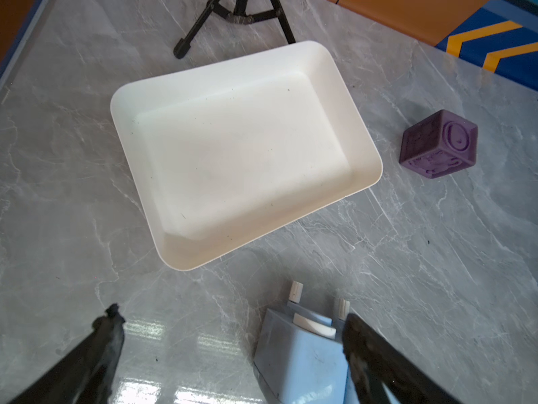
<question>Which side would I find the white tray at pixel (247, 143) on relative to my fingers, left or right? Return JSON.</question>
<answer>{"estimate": "right"}</answer>
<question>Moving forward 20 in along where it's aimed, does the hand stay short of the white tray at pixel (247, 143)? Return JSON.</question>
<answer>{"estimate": false}</answer>
